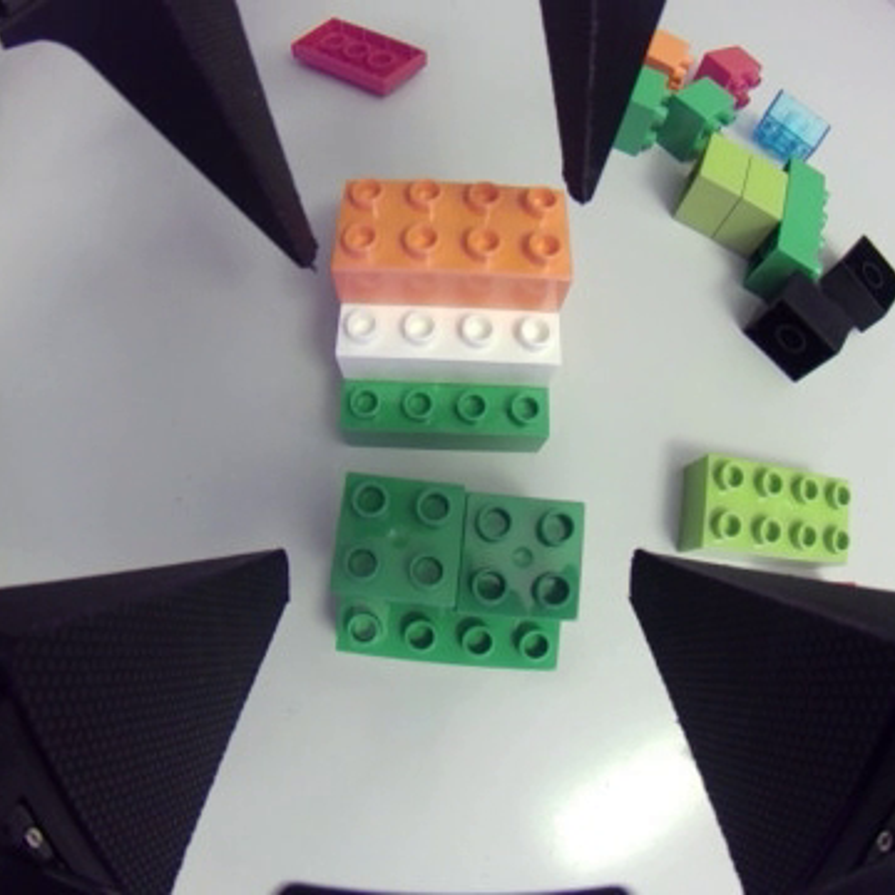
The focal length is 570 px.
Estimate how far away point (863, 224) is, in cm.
23.6
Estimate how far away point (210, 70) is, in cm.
7.5
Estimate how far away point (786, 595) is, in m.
0.063
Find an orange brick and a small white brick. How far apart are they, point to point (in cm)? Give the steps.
Orange brick: pixel (443, 244), depth ≈ 14.2 cm
Small white brick: pixel (399, 339), depth ≈ 15.5 cm
Gap in the image plane ≈ 2.6 cm
Depth gap = 15.5 − 14.2 = 1.3 cm
Straight-line distance = √(gap in the image plane² + depth gap²) = √(2.6² + 1.3²) = 2.9 cm
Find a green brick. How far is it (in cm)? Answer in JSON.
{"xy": [769, 510], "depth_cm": 16.7}
